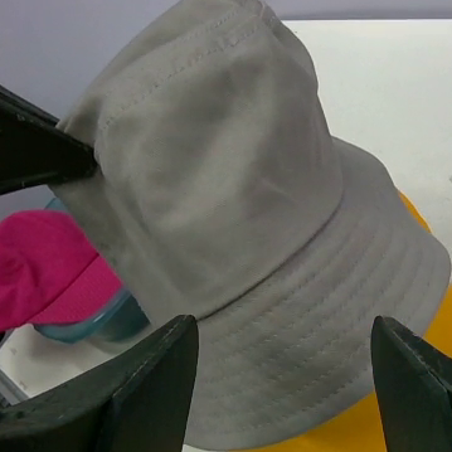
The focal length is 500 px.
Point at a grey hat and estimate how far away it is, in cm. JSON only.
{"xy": [241, 219], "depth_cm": 17.3}
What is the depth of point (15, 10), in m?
0.630
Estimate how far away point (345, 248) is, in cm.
18.9
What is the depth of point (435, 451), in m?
0.083
